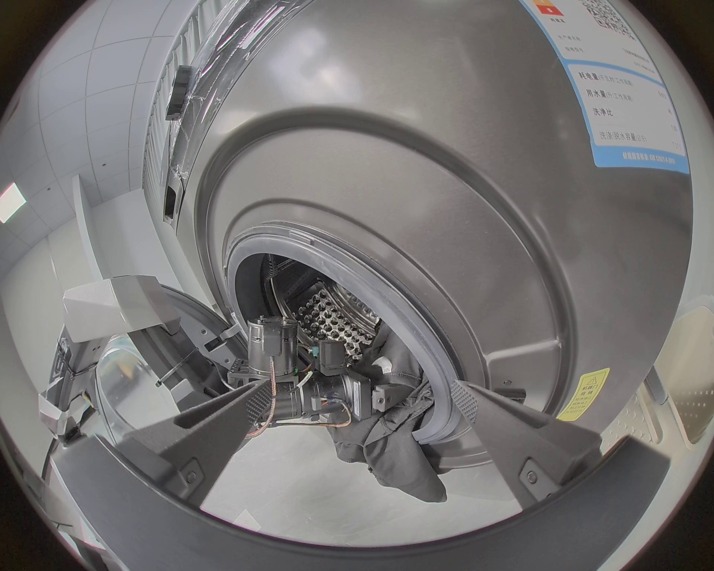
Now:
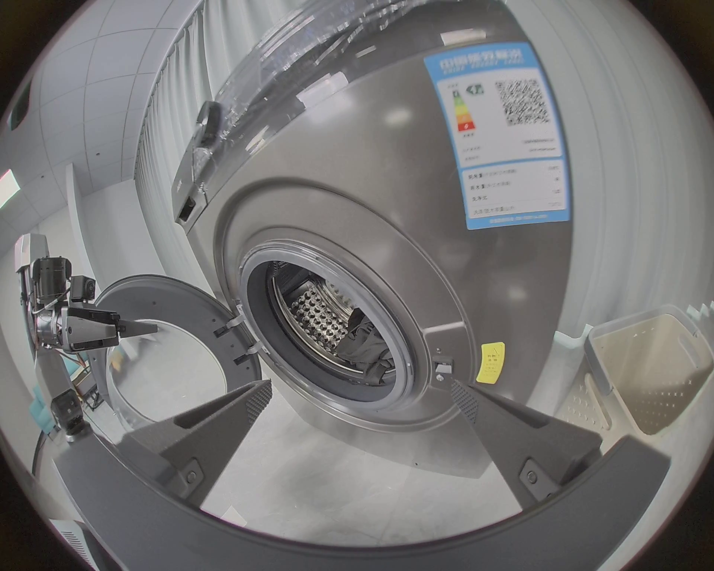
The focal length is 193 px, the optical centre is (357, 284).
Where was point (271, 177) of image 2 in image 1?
[243, 126]
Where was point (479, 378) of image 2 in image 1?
[560, 416]
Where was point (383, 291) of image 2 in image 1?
[426, 292]
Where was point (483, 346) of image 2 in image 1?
[583, 376]
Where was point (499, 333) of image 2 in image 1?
[607, 354]
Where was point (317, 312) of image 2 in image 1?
[327, 318]
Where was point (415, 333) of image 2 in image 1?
[475, 359]
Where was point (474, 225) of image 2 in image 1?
[602, 158]
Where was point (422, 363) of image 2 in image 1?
hidden
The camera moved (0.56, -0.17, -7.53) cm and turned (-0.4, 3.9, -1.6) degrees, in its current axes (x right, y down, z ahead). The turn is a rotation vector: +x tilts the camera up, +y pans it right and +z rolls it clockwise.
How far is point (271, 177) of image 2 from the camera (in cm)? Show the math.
In image 1: (243, 126)
Lens distortion: too large to triangulate
Depth ≈ 15.8 cm
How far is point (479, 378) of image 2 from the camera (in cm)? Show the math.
In image 1: (560, 416)
Lens distortion: too large to triangulate
Depth ≈ 15.9 cm
